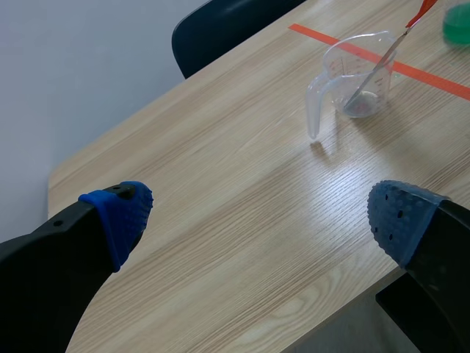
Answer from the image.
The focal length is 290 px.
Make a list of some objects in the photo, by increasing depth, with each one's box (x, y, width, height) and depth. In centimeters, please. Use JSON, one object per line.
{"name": "orange tape strip", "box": [289, 24, 181, 77], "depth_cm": 38.5}
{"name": "clear plastic measuring cup", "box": [306, 31, 90, 108], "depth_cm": 41.9}
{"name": "black chair", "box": [172, 0, 134, 78], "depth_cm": 73.5}

